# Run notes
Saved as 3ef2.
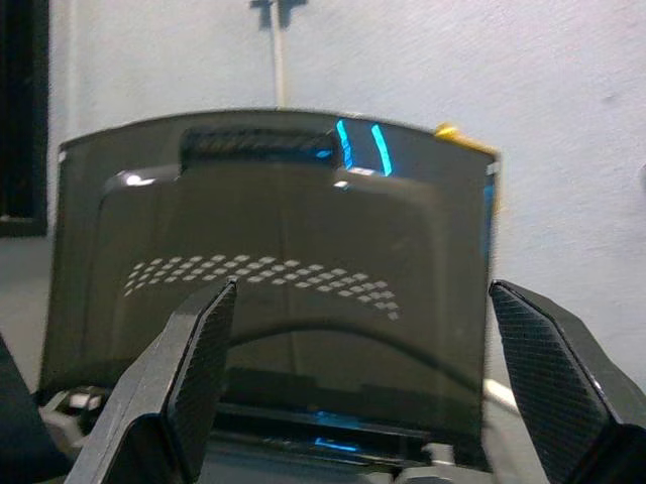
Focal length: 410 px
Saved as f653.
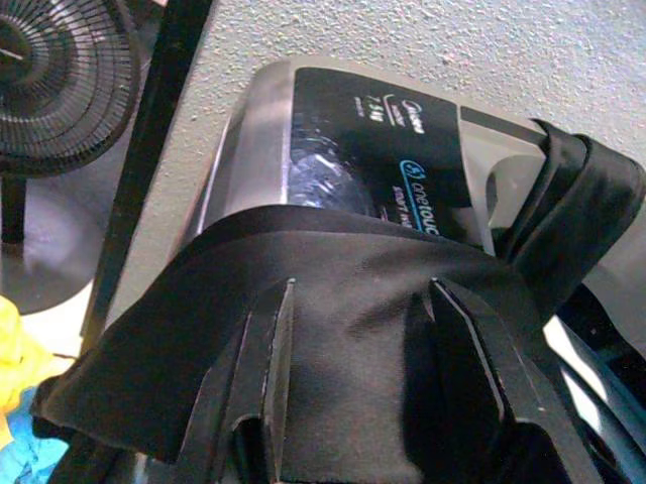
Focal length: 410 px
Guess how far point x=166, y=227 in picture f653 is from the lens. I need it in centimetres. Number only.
48.3
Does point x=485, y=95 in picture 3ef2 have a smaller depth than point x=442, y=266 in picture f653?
No.
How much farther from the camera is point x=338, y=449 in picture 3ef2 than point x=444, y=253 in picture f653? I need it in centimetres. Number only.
20.1
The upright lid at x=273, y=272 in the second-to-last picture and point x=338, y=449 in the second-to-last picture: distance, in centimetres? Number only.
15.7
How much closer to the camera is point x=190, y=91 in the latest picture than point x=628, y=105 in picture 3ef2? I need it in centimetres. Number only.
9.0
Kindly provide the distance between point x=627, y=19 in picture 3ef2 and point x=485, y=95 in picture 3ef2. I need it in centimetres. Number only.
17.2
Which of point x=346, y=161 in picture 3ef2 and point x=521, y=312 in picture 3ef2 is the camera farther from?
point x=346, y=161 in picture 3ef2
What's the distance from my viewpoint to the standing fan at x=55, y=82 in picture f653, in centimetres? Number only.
53.0
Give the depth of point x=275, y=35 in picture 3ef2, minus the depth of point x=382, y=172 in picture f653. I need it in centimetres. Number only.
35.3
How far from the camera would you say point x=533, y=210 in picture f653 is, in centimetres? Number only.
27.0
